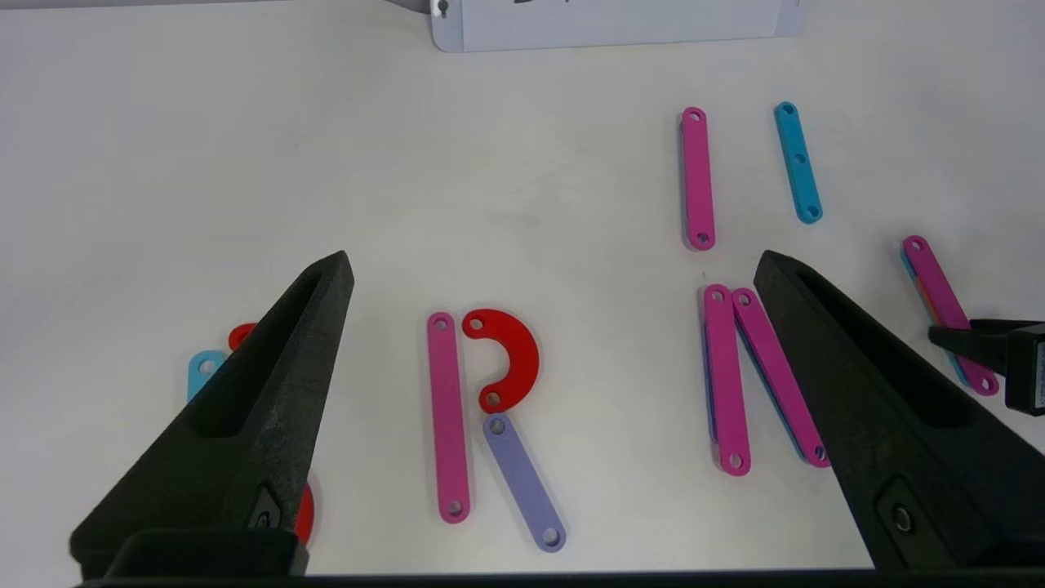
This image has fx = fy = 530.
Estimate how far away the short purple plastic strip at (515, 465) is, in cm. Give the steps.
Real span ≈ 8.8 cm
Edge pixels: (491, 415), (557, 550)
Apparent span = √((557 − 491)² + (550 − 415)²) = 150 px
Distance from the camera = focal length × real span / apparent span = 530 × 8.8 / 150 = 31.1 cm
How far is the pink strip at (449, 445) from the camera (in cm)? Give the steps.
Real span ≈ 12.9 cm
Edge pixels: (441, 312), (455, 523)
Apparent span = √((455 − 441)² + (523 − 312)²) = 211 px
Distance from the camera = focal length × real span / apparent span = 530 × 12.9 / 211 = 32.4 cm
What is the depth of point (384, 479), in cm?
31.2
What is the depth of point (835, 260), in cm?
41.5
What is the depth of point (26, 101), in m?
0.379
